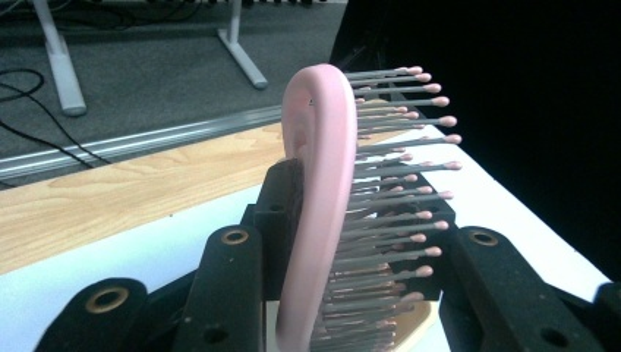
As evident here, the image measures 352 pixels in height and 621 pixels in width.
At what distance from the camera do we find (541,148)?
770 millimetres

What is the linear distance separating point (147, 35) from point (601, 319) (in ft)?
6.141

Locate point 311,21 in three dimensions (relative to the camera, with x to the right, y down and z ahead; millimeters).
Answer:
(4, -1056, 2160)

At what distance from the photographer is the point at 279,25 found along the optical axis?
1.993 metres

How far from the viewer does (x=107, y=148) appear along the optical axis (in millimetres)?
1074

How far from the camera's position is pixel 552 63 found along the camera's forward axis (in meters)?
0.716

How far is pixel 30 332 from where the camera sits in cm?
20.8

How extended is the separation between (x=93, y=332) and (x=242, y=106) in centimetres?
140.7

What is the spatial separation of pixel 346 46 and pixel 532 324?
1456mm

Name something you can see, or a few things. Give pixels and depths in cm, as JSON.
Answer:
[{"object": "pink hairbrush", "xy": [318, 204], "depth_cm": 6.2}]

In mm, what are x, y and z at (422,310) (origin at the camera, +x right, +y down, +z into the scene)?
(61, 73, 173)

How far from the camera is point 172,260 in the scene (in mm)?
262

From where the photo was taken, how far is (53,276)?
0.763 feet

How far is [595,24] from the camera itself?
635 mm

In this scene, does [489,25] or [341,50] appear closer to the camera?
[489,25]

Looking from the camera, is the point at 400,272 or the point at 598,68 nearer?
the point at 400,272

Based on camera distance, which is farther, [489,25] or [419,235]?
[489,25]

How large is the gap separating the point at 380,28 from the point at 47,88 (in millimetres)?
1298
